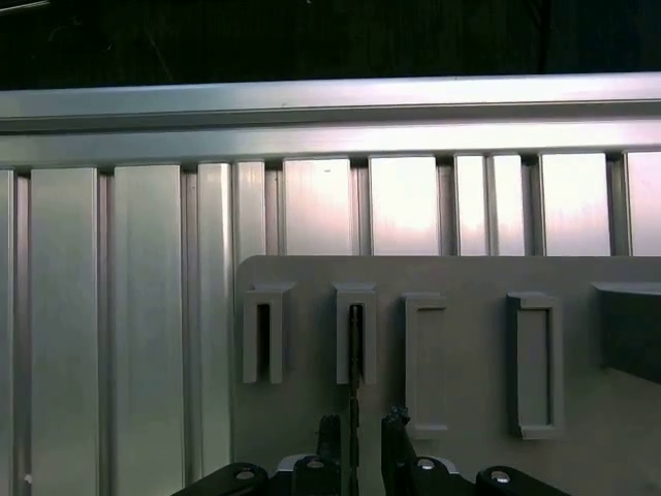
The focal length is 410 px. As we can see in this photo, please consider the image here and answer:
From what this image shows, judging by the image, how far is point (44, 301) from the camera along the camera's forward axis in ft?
0.612

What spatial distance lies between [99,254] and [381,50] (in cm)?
98.2

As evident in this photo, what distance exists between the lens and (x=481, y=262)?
181 millimetres

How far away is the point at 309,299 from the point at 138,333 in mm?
80

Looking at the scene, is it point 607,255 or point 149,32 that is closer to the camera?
point 607,255

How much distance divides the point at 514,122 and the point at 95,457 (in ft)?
0.809

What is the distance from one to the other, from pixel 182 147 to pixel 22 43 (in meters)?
1.164

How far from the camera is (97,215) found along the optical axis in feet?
0.619

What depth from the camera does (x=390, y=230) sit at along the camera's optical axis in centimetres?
18.7

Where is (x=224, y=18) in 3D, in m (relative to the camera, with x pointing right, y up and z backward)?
(-0.258, 0.582, -1.002)

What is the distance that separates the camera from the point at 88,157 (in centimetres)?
18.9

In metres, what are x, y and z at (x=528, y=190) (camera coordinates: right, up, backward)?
(0.092, 0.029, -0.189)

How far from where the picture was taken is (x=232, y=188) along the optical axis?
19.1 centimetres

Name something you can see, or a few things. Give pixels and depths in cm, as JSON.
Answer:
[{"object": "ram", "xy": [353, 342], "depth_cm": 16.4}]

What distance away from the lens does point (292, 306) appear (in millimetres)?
181

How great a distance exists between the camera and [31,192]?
19.0 cm

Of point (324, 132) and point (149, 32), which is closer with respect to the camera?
point (324, 132)
